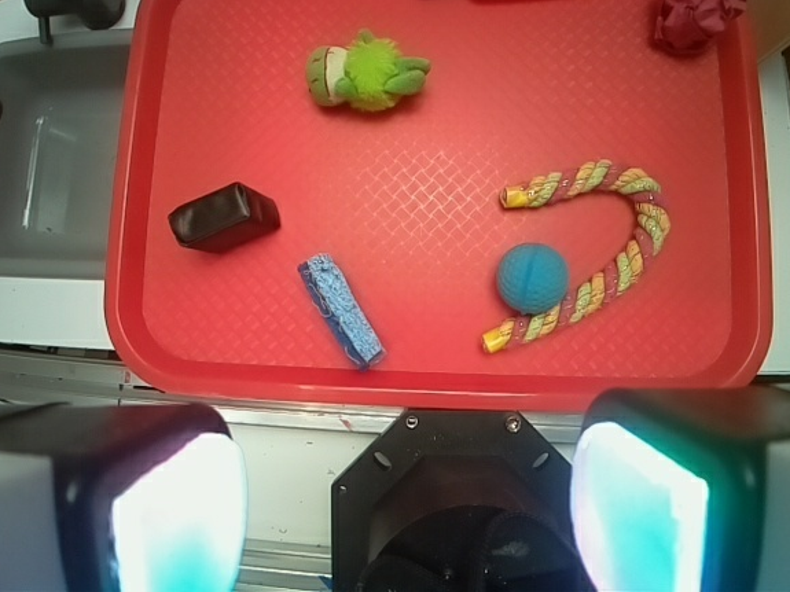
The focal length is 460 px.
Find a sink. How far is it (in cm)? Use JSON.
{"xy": [39, 154], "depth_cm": 31.3}
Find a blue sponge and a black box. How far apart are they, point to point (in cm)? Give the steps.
Blue sponge: pixel (341, 311), depth ≈ 26.4 cm
Black box: pixel (226, 217), depth ≈ 25.5 cm
Difference across the image ≈ 8.4 cm
Depth difference = 26.4 - 25.5 = 0.9 cm
Distance = √(difference across the image² + depth difference²) = √(8.4² + 0.9²) = 8.4 cm
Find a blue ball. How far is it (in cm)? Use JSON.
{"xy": [533, 278], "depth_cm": 26.1}
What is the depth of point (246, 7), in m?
0.311
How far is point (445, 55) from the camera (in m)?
0.303
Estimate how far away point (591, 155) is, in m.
0.294
